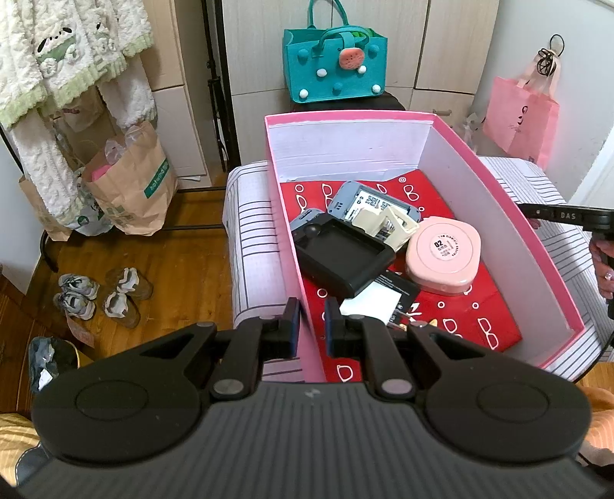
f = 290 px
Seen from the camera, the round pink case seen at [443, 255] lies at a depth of 24.6cm.
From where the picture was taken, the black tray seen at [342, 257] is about 24.1cm away.
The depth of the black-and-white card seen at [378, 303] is 22.4cm.
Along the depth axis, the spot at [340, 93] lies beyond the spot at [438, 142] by 47.2cm.
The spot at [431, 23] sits 75.5cm from the camera.
